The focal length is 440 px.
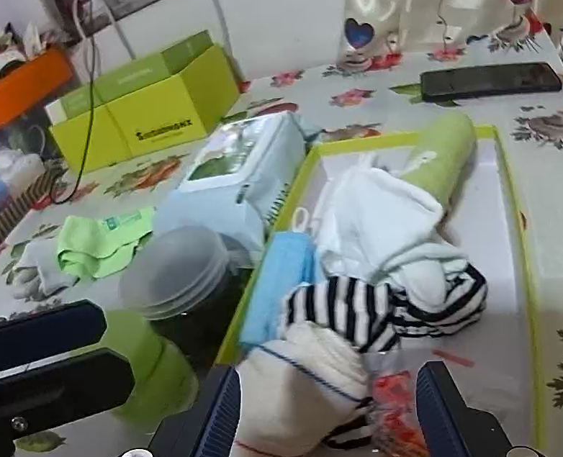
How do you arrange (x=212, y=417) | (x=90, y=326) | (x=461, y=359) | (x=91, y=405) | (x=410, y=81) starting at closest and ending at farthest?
(x=212, y=417), (x=91, y=405), (x=90, y=326), (x=461, y=359), (x=410, y=81)

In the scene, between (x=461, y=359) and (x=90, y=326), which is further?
(x=461, y=359)

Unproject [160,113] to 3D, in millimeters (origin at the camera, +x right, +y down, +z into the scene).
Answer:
(-166, -158, 578)

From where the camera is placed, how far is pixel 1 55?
2.259 feet

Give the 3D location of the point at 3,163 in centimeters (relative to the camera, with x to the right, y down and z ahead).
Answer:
(-50.9, -12.6, 69.1)

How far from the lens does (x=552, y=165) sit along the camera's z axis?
304 millimetres

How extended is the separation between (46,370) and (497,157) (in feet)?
1.06

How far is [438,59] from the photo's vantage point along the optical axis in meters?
0.56

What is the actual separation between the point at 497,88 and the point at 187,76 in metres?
0.38

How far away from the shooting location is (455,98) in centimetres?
44.6

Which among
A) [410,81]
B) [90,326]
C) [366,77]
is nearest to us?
[90,326]

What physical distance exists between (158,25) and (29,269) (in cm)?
50.6

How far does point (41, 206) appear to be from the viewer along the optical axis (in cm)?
63.4

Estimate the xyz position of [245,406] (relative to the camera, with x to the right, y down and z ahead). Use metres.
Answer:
(-0.016, 0.072, 0.170)

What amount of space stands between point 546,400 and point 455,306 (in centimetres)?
6.7

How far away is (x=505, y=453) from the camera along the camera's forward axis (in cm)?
7.0

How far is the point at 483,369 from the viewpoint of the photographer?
0.20 metres

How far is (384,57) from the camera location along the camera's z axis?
2.009 feet

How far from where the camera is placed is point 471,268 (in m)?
0.22

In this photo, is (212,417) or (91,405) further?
(91,405)

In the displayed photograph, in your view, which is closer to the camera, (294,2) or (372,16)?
(372,16)

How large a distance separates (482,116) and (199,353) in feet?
1.12

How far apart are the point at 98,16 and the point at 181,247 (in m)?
0.69
